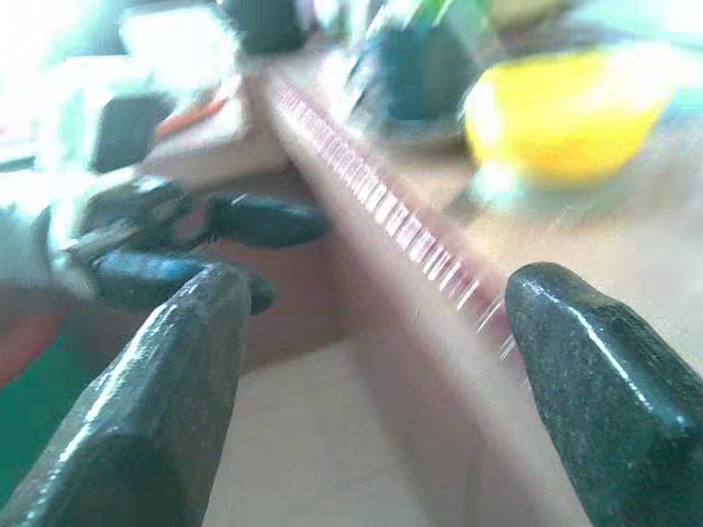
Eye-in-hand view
depth of the spot at (570,312)
Options: 7.5 centimetres | 11.5 centimetres
7.5 centimetres
The spot at (574,296) vs the spot at (142,245): is the first one nearer the camera?
Options: No | Yes
Yes
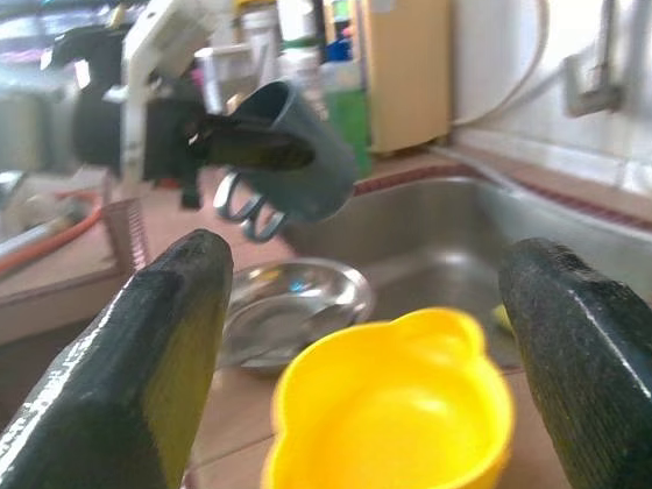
depth of the yellow bowl at (392,410)
Options: 39.9 centimetres | 26.3 centimetres
26.3 centimetres
The spot at (344,423) vs the spot at (626,23): is the first one nearer the camera?
Options: Yes | No
Yes
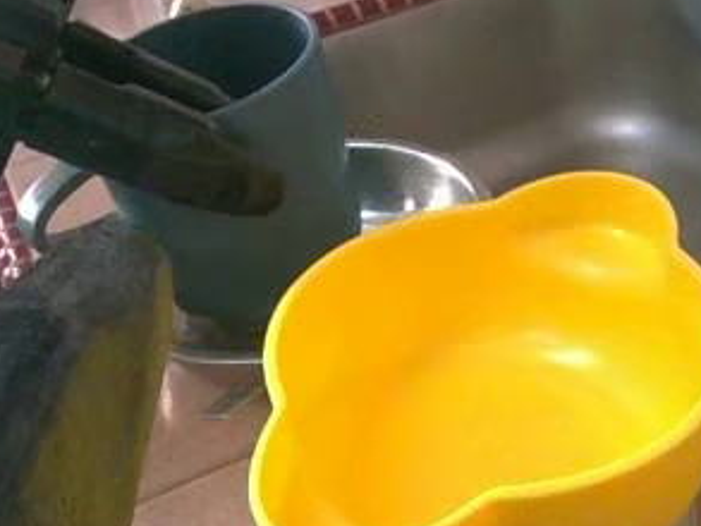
depth of the upright dark cup at (252,147)
Options: 14.2 centimetres | 59.9 centimetres | 6.9 centimetres | 29.2 centimetres
29.2 centimetres
The spot at (424,517) vs the spot at (106,70): is the first one nearer the camera?
Options: Yes | No
Yes
